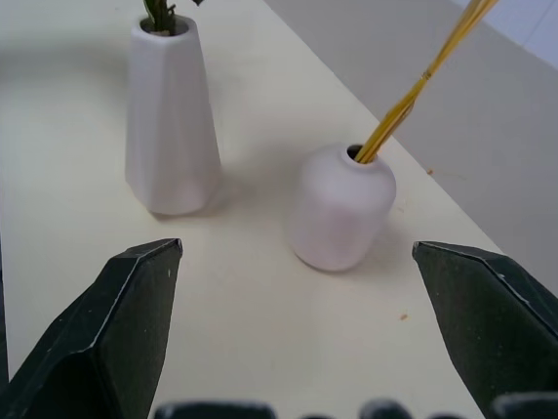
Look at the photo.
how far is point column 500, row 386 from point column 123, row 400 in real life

6.7 cm

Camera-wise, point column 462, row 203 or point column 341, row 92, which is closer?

point column 462, row 203

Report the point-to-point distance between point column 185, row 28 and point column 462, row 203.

30.1 cm

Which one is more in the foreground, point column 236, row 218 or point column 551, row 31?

point column 236, row 218

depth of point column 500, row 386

7.1 cm

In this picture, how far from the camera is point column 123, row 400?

6.3 cm

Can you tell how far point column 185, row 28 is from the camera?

23.2 cm

